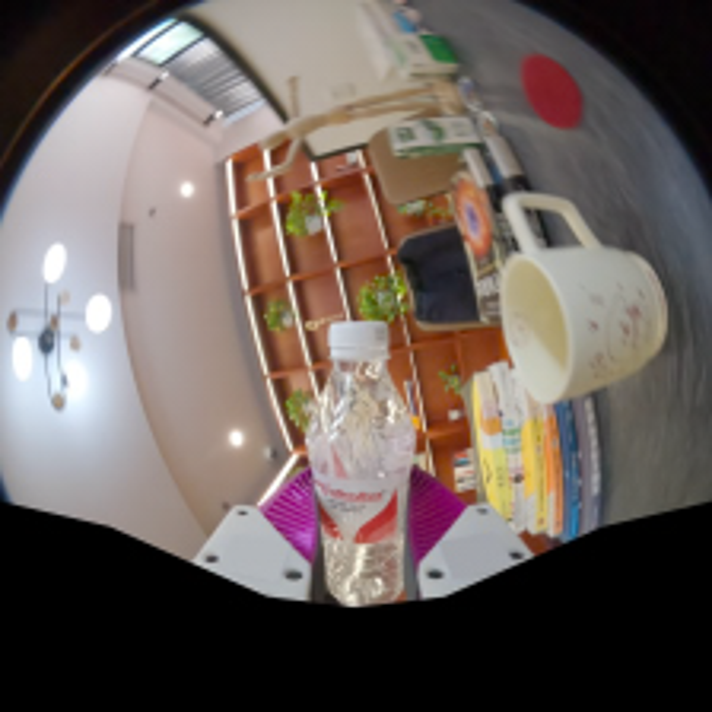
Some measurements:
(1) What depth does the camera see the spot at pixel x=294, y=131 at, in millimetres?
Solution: 311
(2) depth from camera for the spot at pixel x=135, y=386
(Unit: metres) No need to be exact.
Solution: 1.18
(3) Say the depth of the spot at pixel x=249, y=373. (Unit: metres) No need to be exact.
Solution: 2.46
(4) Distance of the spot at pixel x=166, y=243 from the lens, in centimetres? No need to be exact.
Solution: 161
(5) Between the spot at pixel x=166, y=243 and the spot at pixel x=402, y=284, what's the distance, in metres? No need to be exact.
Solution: 1.88
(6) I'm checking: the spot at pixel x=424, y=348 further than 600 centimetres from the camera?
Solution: no
